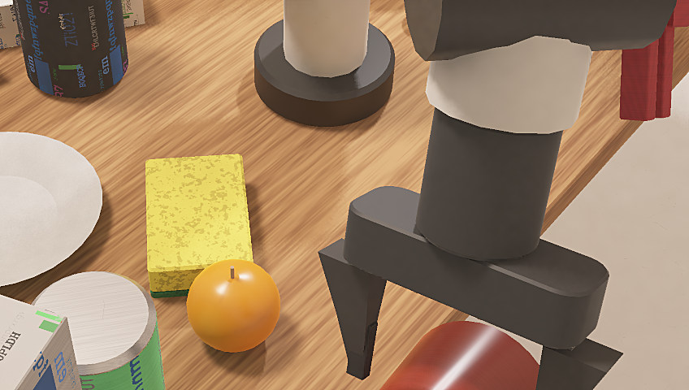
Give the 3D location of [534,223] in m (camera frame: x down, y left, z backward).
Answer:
(0.013, -0.084, -0.516)

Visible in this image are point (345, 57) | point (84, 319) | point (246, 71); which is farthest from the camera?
point (246, 71)

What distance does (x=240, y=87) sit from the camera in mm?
964

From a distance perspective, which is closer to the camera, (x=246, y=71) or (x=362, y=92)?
(x=362, y=92)

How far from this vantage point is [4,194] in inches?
33.93

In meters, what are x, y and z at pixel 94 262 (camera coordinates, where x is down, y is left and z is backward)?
(0.048, 0.178, -0.825)

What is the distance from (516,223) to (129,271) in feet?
1.274

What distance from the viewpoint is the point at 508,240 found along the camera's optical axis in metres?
0.511

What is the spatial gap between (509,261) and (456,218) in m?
0.033

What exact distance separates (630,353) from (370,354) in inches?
49.35

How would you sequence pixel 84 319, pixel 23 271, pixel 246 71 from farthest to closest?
pixel 246 71, pixel 23 271, pixel 84 319

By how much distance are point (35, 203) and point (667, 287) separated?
126.0cm

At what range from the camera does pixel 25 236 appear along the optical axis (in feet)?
2.737

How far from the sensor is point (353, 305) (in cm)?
58.3

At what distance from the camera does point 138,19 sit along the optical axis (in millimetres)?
1011

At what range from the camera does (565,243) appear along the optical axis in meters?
1.919

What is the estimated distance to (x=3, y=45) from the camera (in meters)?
0.983

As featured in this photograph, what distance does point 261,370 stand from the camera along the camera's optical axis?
76.6 centimetres

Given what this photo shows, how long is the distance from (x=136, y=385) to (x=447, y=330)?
0.597ft

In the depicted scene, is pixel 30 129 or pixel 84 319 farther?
pixel 30 129

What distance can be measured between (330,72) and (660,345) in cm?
104.4

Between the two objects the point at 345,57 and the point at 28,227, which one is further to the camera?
the point at 345,57

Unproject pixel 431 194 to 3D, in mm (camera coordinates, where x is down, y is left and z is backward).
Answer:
(0, -39, -517)
